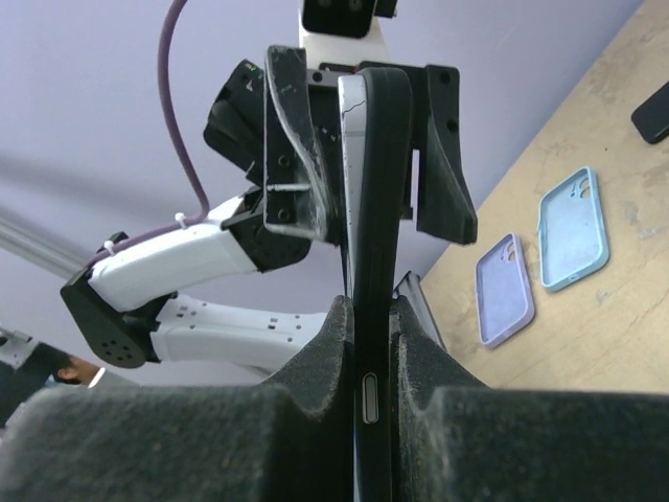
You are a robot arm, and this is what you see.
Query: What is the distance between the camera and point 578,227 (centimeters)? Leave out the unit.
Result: 46.4
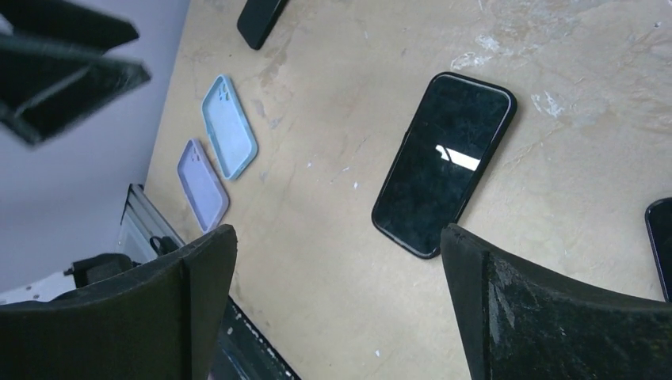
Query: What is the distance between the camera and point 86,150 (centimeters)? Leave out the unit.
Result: 62.3
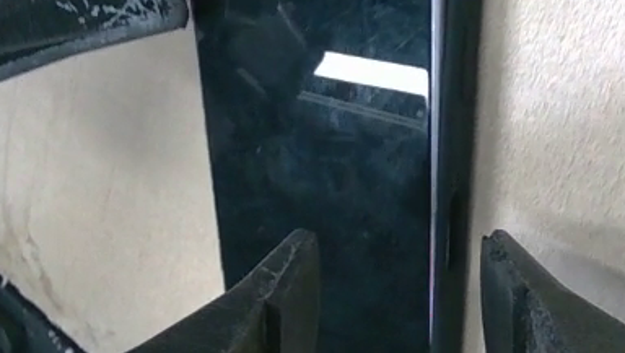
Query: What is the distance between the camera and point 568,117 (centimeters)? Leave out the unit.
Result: 14.3
